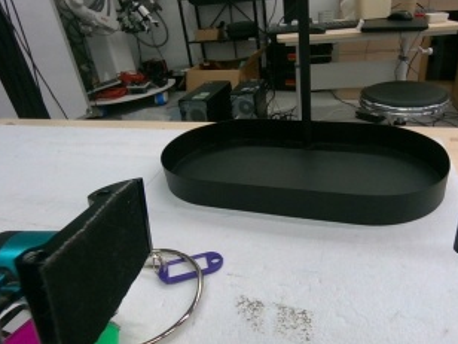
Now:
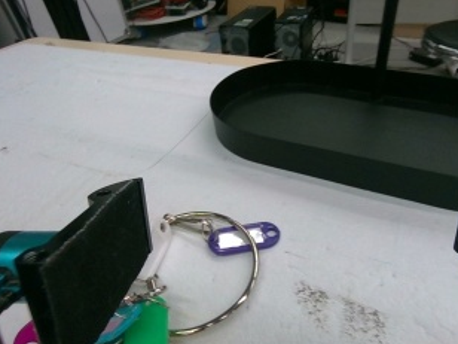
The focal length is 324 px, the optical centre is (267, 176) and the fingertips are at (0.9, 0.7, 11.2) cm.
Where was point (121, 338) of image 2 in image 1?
out of view
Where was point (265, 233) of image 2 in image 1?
[210, 260]
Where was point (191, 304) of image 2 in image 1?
[141, 327]
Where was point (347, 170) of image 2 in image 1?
[280, 202]
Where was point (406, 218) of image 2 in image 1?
[331, 235]
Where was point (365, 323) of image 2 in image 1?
[294, 322]
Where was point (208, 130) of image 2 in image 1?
[161, 183]
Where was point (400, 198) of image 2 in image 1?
[326, 221]
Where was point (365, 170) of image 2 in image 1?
[294, 199]
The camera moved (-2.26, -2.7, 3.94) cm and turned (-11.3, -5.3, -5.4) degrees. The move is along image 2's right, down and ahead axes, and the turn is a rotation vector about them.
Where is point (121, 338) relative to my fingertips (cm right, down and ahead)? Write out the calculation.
Match in image 1: out of view, so can't triangulate
Estimated depth ≈ 15.3 cm
Right of the camera = (x - centre x) * depth / focal length = (121 - 267) * 15.3 / 324 = -6.9 cm
Down from the camera = (y - centre y) * depth / focal length = (338 - 176) * 15.3 / 324 = 7.6 cm
Offset = (right, down, depth) - fingertips = (-6.9, 7.6, 15.3) - (0.9, 0.7, 11.2) = (-7.8, 6.9, 4.1) cm
If I closed now, would that point be between the fingertips? no
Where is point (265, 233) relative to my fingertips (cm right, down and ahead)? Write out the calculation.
Match in image 1: (210, 260)
Lens distortion: small
Corrected for the turn = (210, 260) rotated by (11.3, 5.3, 5.4) degrees = (237, 190)
Disparity in y = 190 - 233 = -43 px
Pixels from centre = 190 - 176 = 14 px
Depth = (focal length * move down - pixels from centre * move ahead) / disparity = (324 * (-2.7) - 14 * 3.94) / (-43) = (-874.8 - 55.16) / (-43) = -929.96 / (-43) = 21.6 cm
Right of the camera = (x - centre x) * depth / focal length = (265 - 267) * 21.6 / 324 = -0.1 cm
Down from the camera = (y - centre y) * depth / focal length = (233 - 176) * 21.6 / 324 = 3.8 cm
Offset = (right, down, depth) - fingertips = (-0.1, 3.8, 21.6) - (0.9, 0.7, 11.2) = (-1.0, 3.1, 10.4) cm
If I closed now, would that point be between the fingertips? no
